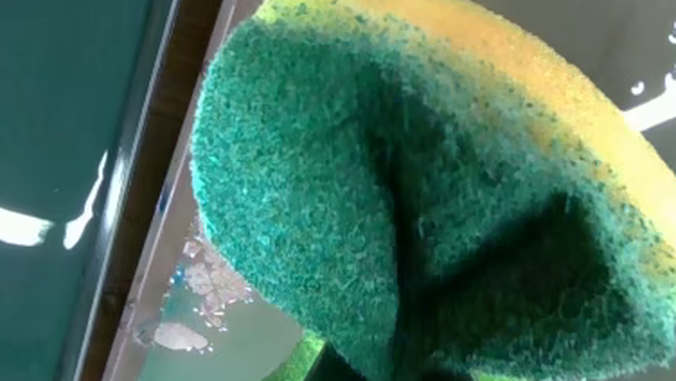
Seen from the camera, of the spot at pixel column 164, row 79 and the spot at pixel column 99, row 326 the further one is the spot at pixel column 99, row 326.
The distance from the camera to the spot at pixel column 475, row 171 is 0.067 m.
Measured from the camera, the spot at pixel column 572, row 203 is 0.066 m away.
For the spot at pixel column 227, row 295 versus the spot at pixel column 453, row 318, closer to the camera is the spot at pixel column 453, row 318.
The estimated distance from the spot at pixel column 453, row 318 to the spot at pixel column 572, row 203 is 0.020 m.
The direct distance between the spot at pixel column 475, row 171 and the spot at pixel column 227, row 295 works out to 0.161 m.
